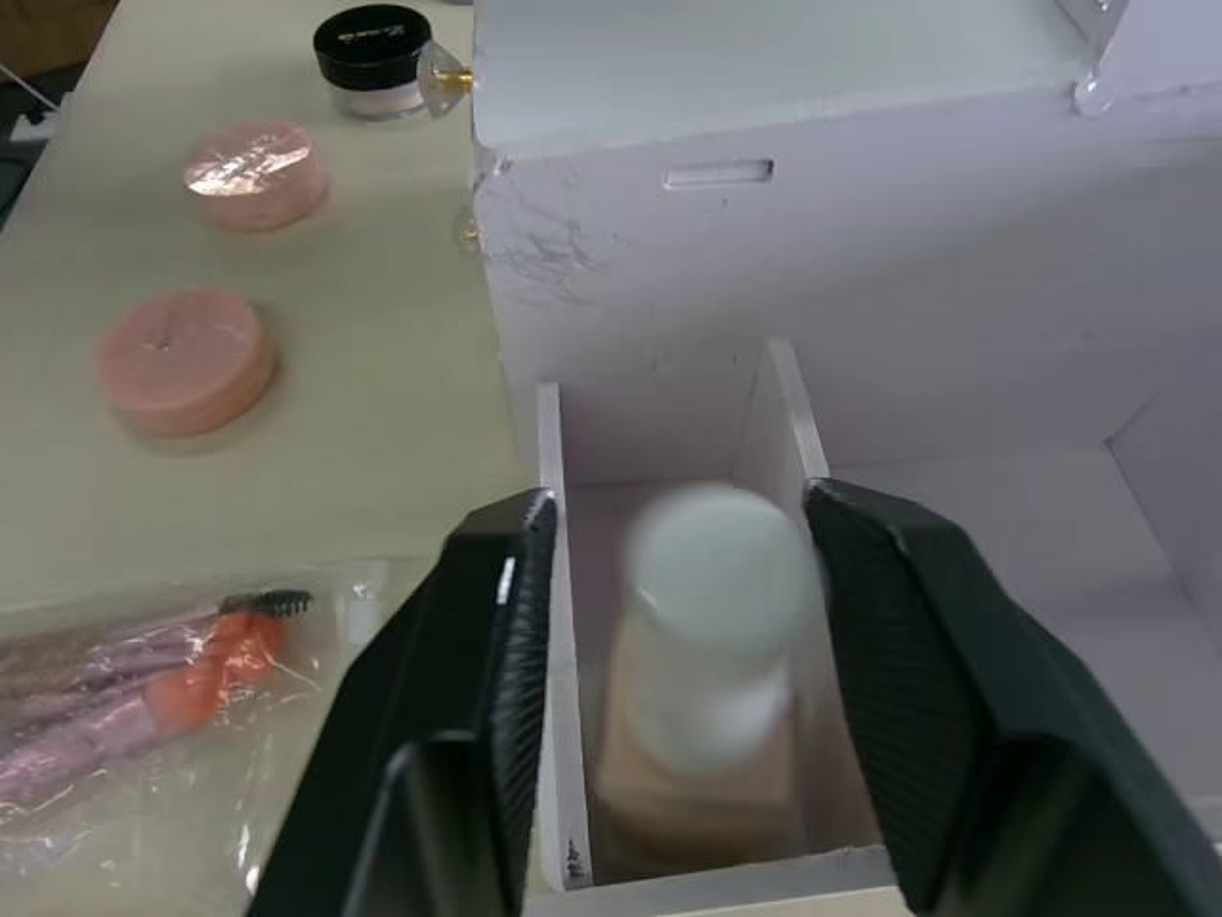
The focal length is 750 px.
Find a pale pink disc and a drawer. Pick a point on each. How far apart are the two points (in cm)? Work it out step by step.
Pale pink disc: pixel (188, 358), depth ≈ 24.8 cm
Drawer: pixel (1100, 533), depth ≈ 20.6 cm
Gap in the image plane ≈ 28.3 cm
Depth gap = 24.8 − 20.6 = 4.2 cm
Total distance = √(gap in the image plane² + depth gap²) = √(28.3² + 4.2²) = 28.6 cm
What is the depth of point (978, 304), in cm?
16.9
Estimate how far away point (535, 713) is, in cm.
7.4
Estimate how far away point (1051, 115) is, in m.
0.13
